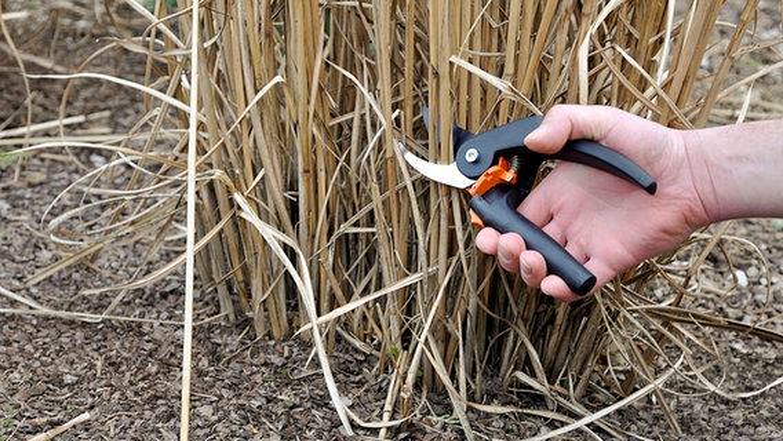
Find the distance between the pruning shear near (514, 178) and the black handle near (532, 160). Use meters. about 0.02 metres
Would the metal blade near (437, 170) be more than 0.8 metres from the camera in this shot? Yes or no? yes
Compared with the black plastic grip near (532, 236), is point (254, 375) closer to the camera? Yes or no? no
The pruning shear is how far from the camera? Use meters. about 1.23 metres
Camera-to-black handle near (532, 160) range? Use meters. about 1.23 metres
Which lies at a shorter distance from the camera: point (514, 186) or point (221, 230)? point (514, 186)
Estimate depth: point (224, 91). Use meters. about 1.40 metres
